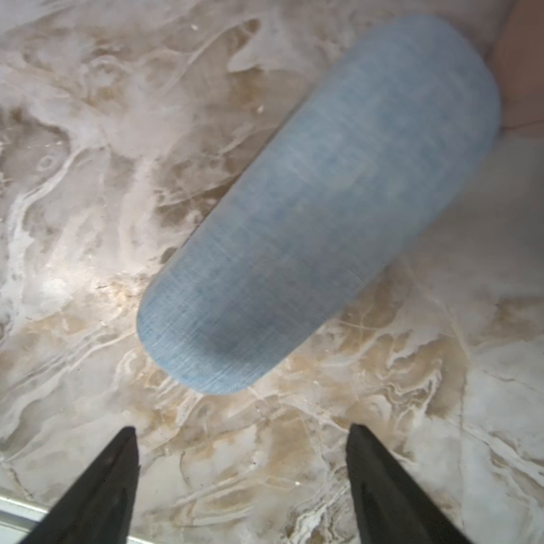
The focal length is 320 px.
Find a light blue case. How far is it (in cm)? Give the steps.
Position in the image: (379, 150)
Endpoints: (258, 156), (386, 264)
Size in pixels = sqrt((386 - 258)**2 + (264 - 156)**2) = 167 px
Physical size ~ 6.0 cm
Distance from the camera = focal length * physical size / size in pixels = 320 * 6.0 / 167 = 11.5 cm
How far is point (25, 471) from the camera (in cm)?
17.9
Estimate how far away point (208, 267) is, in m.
0.117
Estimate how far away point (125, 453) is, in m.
0.085
